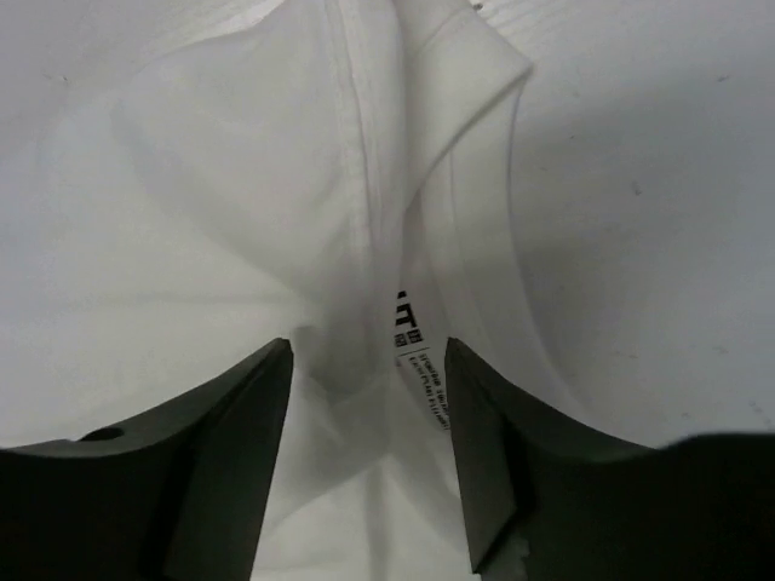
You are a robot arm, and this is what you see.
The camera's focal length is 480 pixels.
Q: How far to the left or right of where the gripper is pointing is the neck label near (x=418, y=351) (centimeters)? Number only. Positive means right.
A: 1.8
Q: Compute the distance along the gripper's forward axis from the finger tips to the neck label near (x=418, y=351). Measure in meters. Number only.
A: 0.016
